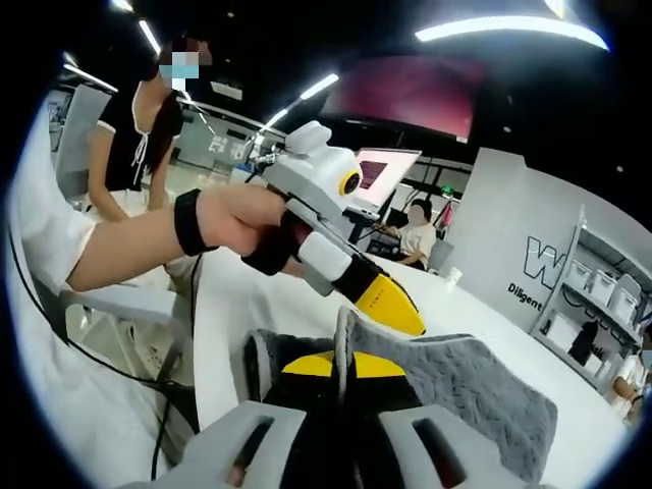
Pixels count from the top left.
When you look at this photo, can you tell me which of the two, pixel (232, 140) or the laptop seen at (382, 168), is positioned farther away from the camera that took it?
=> Pixel (232, 140).
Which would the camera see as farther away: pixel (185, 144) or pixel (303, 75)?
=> Pixel (185, 144).
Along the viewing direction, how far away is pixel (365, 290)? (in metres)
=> 0.14 m.
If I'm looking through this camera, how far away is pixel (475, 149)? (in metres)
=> 2.56 m.
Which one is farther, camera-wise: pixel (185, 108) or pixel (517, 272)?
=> Pixel (185, 108).
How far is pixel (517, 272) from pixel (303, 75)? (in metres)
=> 4.51 m.
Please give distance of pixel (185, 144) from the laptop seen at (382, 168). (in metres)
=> 6.34 m.
